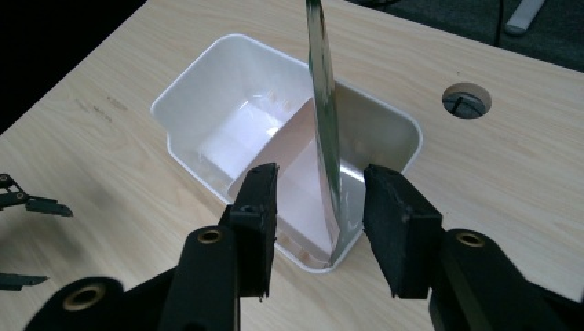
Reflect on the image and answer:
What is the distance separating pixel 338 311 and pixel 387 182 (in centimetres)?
22.4

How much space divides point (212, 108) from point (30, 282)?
9.71 inches

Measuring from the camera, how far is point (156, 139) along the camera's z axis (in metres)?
0.40

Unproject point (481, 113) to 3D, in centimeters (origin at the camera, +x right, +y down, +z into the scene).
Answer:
(21.5, -5.8, 33.7)

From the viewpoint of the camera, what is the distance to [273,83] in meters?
0.36

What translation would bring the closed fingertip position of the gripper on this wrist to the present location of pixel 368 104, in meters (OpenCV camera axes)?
(0.056, -0.058, 0.142)

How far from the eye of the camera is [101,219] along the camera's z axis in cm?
36.5

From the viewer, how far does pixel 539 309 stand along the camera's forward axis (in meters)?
0.05

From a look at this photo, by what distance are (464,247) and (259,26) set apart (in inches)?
17.95

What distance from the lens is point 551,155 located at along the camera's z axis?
0.948 ft

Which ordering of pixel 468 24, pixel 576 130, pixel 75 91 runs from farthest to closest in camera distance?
pixel 468 24
pixel 75 91
pixel 576 130

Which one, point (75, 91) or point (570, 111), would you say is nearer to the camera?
point (570, 111)

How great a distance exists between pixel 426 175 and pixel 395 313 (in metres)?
0.14

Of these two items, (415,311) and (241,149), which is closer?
(415,311)

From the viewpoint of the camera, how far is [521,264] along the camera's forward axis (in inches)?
10.10

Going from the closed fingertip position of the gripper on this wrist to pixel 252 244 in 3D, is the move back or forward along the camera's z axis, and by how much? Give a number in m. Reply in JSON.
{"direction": "back", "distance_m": 0.039}

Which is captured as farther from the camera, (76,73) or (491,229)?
(76,73)

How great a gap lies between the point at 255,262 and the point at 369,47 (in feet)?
1.25

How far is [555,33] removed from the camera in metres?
1.11

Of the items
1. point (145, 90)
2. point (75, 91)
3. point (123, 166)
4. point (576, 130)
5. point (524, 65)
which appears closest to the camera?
point (576, 130)

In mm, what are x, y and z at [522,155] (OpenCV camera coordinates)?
(229, -10, 294)

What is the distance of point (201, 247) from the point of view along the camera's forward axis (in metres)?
0.07

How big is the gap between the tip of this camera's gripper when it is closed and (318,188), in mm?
209

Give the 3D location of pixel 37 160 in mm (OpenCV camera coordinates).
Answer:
(-367, -7, 429)

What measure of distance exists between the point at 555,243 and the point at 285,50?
367 mm

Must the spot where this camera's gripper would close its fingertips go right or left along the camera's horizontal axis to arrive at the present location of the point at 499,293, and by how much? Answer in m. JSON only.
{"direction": "right", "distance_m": 0.028}

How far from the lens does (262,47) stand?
0.30 meters
